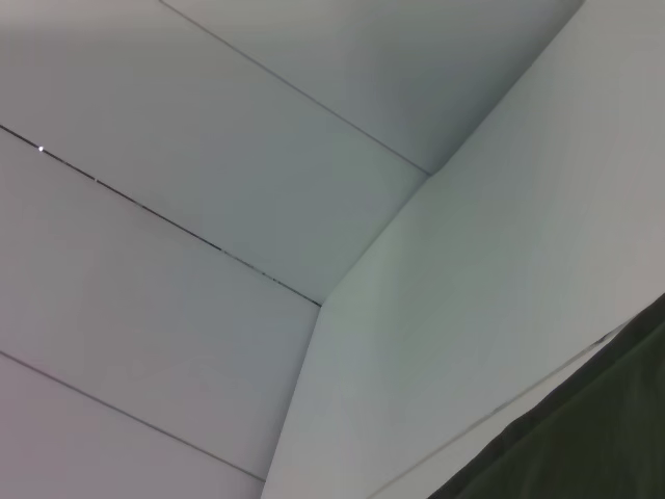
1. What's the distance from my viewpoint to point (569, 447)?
about 40.8 cm
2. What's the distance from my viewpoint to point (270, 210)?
about 116.3 cm
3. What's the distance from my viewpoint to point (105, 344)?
about 104.3 cm
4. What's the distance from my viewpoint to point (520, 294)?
about 58.6 cm
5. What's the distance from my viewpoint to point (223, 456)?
about 102.9 cm
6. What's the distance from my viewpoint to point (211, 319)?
about 115.7 cm
